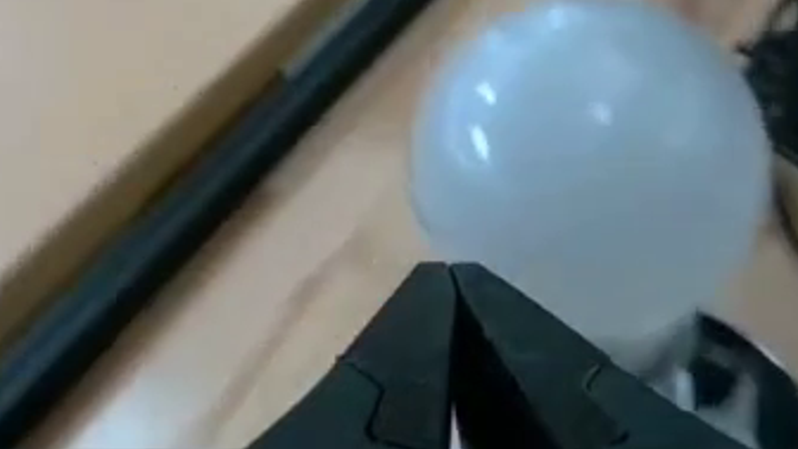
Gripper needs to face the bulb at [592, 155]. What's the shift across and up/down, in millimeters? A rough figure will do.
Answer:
right 19 / up 20
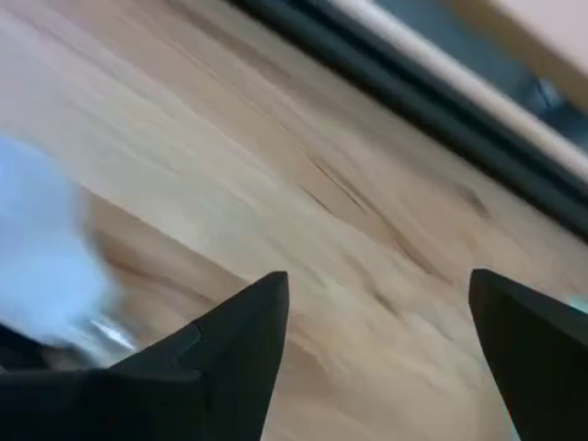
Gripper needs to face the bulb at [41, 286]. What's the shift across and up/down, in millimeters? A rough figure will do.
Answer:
left 113 / down 11
